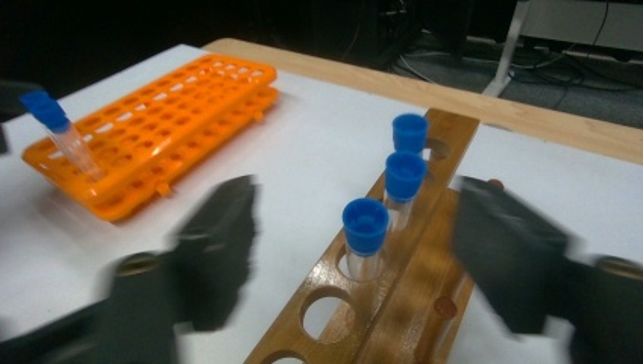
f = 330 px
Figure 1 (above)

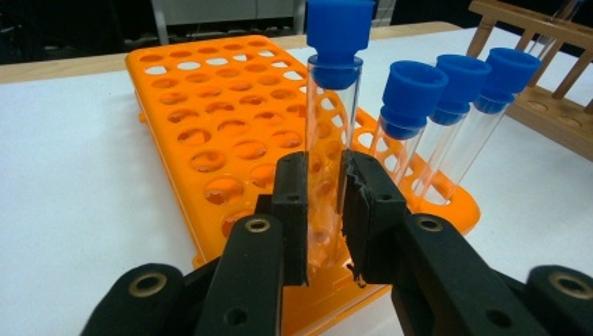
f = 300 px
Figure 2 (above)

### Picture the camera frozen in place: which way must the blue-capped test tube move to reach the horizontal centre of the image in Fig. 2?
left

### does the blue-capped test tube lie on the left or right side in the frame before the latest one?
left

